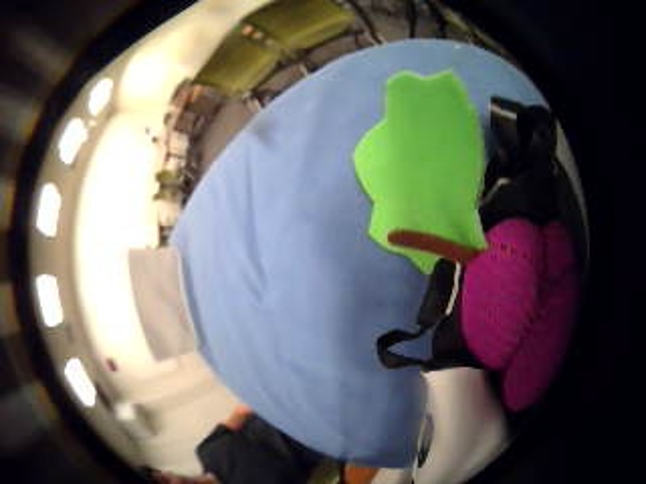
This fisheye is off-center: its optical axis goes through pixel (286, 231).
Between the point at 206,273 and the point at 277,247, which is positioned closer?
the point at 277,247

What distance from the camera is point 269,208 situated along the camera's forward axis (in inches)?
5.33

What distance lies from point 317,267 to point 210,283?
20.3 cm

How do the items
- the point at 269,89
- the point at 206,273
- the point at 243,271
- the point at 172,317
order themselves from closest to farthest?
the point at 243,271, the point at 206,273, the point at 172,317, the point at 269,89

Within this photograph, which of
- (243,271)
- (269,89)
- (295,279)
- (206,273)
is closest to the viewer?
(295,279)

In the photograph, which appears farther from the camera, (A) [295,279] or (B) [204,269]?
(B) [204,269]

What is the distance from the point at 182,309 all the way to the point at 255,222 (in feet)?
1.361

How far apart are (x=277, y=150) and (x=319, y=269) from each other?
0.105 meters

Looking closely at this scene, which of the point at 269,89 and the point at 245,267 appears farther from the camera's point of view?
the point at 269,89

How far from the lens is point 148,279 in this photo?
12.52 inches

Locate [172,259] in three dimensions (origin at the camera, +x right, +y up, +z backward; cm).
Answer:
(-32.1, -7.8, -37.3)

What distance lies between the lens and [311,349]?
110 millimetres

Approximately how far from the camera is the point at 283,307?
0.128 metres

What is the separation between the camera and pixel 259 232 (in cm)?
14.5

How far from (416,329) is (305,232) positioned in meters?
0.097

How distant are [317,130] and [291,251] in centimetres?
9.4

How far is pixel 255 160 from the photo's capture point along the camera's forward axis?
14.8cm

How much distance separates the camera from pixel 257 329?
6.17 inches

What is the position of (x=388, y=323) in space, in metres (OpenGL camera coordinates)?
(0.060, -0.055, -0.073)

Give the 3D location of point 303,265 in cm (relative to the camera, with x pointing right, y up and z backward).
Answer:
(1.2, -2.5, -11.4)

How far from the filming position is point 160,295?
33.1cm

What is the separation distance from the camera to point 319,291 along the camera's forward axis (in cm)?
10.6

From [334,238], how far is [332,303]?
45 millimetres
